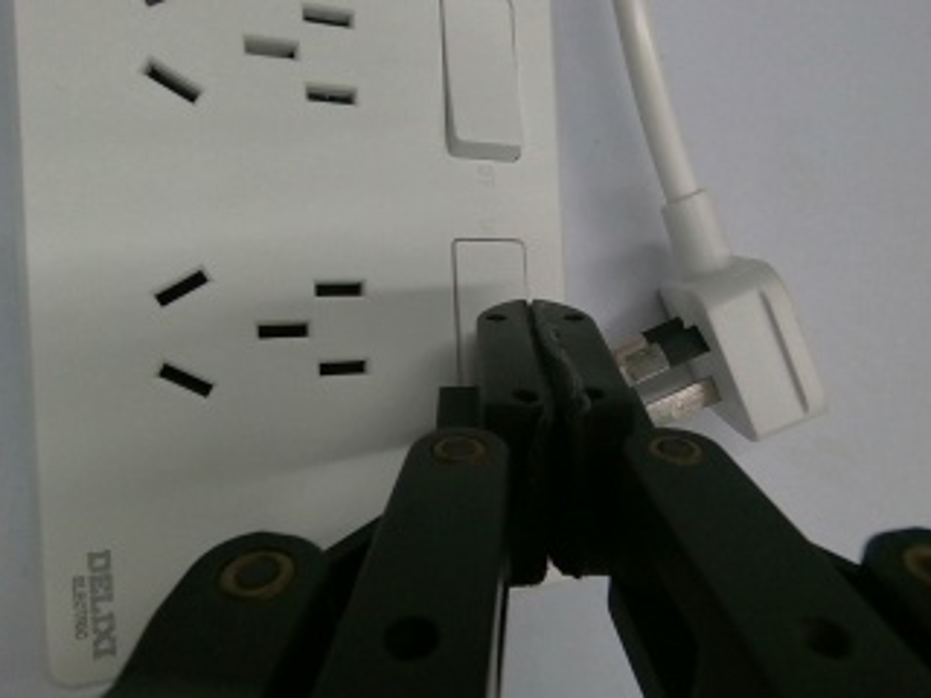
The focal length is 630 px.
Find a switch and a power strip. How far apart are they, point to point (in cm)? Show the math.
Switch: pixel (478, 42), depth ≈ 11.1 cm
Power strip: pixel (292, 158), depth ≈ 9.9 cm
Gap in the image plane ≈ 3.8 cm
Depth gap = 11.1 − 9.9 = 1.2 cm
Total distance = √(gap in the image plane² + depth gap²) = √(3.8² + 1.2²) = 4.0 cm
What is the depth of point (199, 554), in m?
0.093
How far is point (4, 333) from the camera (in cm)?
10.4
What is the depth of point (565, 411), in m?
0.080
